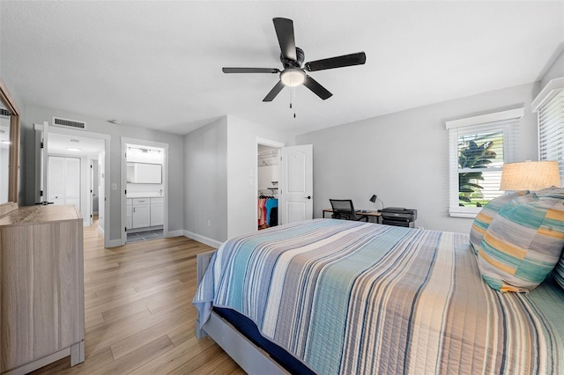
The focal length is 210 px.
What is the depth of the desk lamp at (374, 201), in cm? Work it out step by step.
Opposite edges: (371, 195), (382, 210)
Actual size ≈ 33.3 cm
Size in pixels = √((382 - 371)² + (210 - 195)²) = 19 px
Depth = focal length × actual size / size in pixels = 210 × 33.3 / 19 = 368.1 cm
